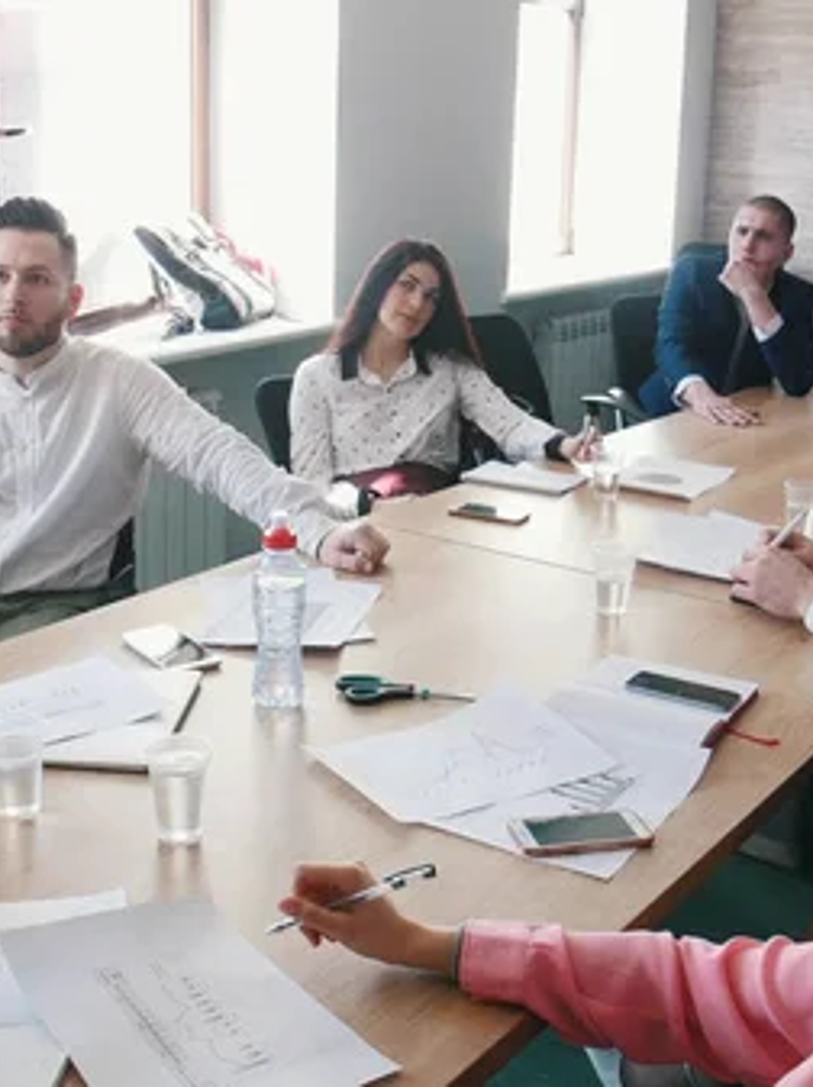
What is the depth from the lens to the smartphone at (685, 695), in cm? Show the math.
Opposite edges: (628, 677), (742, 705)
True size across the view ~ 15.4 cm
Size in the image = sqrt((742 - 628)**2 + (705 - 677)**2) = 117 px
Focal length ~ 1470 px
Depth = focal length * true size / size in the image = 1470 * 15.4 / 117 = 193.5 cm
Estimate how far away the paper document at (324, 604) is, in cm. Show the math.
Opposite edges: (213, 608), (373, 610)
True size across the view ~ 24.2 cm
Size in the image = sqrt((373 - 213)**2 + (610 - 608)**2) = 160 px
Depth = focal length * true size / size in the image = 1470 * 24.2 / 160 = 222.3 cm
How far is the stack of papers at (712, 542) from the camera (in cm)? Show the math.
Opposite edges: (637, 556), (771, 529)
True size across the view ~ 24.1 cm
Size in the image = sqrt((771 - 637)**2 + (556 - 529)**2) = 137 px
Depth = focal length * true size / size in the image = 1470 * 24.1 / 137 = 258.6 cm
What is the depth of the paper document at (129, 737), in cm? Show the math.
Opposite edges: (78, 769), (199, 672)
True size across the view ~ 18.5 cm
Size in the image = sqrt((199 - 78)**2 + (769 - 672)**2) = 155 px
Depth = focal length * true size / size in the image = 1470 * 18.5 / 155 = 175.5 cm
